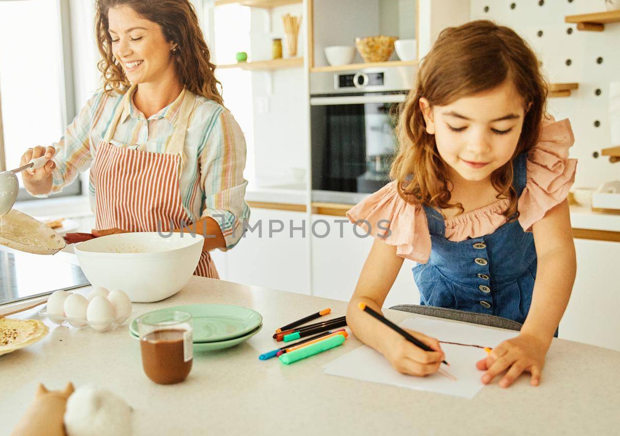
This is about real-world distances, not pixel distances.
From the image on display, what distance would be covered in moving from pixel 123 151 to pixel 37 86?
94.4 inches

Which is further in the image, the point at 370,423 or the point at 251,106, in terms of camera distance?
the point at 251,106

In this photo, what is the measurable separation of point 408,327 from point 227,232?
68 cm

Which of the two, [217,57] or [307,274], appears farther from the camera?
[217,57]

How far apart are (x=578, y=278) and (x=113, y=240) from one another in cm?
181

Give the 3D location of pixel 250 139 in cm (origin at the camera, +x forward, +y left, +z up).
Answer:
(420, 36, 47)

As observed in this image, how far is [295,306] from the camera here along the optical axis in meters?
1.39

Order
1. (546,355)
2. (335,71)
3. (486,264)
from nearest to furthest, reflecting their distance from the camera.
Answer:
1. (546,355)
2. (486,264)
3. (335,71)

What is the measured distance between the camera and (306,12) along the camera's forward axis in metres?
3.32

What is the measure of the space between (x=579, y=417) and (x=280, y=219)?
9.02ft

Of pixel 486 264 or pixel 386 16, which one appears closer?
pixel 486 264

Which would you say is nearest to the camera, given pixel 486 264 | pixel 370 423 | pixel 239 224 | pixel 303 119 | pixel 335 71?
pixel 370 423

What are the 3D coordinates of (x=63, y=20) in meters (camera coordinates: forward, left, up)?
(3.97, 1.41, 1.13)

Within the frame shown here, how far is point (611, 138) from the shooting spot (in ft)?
9.31

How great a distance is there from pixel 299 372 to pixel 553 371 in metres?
0.37

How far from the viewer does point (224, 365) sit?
1069 mm

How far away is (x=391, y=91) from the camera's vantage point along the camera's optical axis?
10.2 feet

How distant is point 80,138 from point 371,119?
4.98 feet

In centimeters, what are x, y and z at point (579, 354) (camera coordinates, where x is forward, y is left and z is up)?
(113, -42, -22)

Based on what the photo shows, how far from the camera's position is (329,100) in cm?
332

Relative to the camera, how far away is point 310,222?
3440 mm

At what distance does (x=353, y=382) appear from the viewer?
101cm

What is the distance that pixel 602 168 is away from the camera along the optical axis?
2.99 metres
